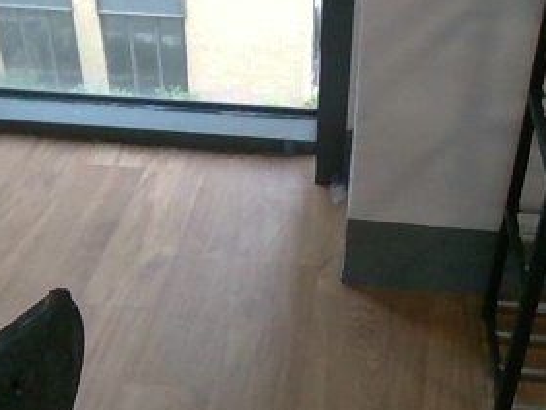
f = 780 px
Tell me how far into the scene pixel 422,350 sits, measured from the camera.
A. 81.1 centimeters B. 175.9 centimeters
A
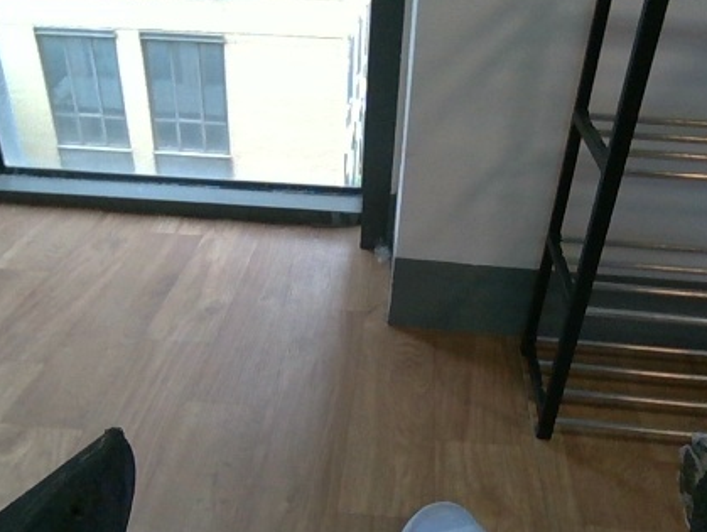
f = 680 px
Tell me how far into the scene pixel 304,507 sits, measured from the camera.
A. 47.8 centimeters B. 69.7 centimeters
B
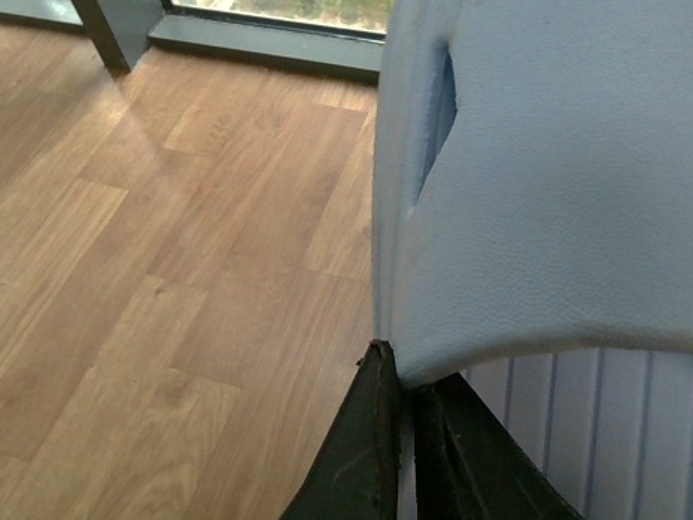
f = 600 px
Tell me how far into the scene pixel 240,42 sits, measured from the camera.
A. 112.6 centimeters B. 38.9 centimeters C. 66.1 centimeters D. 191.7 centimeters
A
